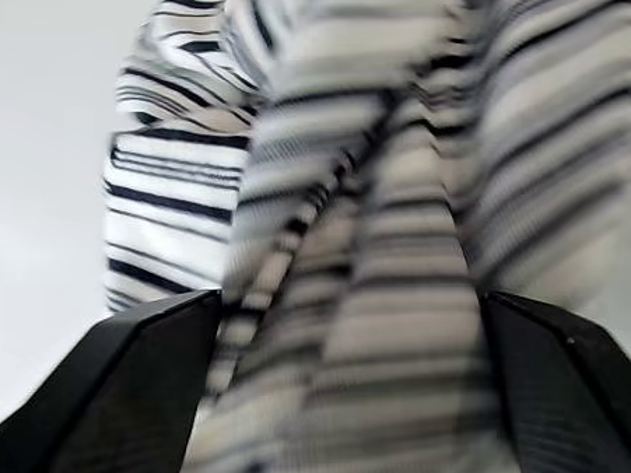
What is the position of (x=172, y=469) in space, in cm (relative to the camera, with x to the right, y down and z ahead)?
(-2.5, 4.1, 7.3)

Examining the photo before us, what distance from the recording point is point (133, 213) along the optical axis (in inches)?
4.90

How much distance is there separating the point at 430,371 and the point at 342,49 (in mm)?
79

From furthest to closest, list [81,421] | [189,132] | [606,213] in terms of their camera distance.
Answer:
1. [189,132]
2. [606,213]
3. [81,421]

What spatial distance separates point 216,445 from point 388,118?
0.266 ft

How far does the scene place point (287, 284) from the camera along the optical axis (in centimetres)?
9.8

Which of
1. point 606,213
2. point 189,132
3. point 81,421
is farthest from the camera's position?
point 189,132

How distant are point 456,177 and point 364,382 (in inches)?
1.96

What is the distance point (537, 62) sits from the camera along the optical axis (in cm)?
10.0

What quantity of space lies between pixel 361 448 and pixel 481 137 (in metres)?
0.07

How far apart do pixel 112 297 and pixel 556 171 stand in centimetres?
11.7

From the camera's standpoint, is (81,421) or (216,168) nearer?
(81,421)

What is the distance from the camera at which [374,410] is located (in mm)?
79

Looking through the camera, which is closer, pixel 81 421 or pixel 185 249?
pixel 81 421

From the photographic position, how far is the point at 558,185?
0.299 feet

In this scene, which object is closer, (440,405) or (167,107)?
(440,405)

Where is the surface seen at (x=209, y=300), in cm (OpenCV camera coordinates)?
(-2.1, 1.3, 8.6)

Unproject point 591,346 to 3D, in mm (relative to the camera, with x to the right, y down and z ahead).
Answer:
(42, 17, 59)

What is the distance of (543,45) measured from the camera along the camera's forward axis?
0.329ft

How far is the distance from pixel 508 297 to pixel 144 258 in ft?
0.30

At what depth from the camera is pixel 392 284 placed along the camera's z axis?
8.7cm

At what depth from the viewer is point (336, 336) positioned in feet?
0.30

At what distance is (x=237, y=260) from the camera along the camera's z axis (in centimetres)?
9.9
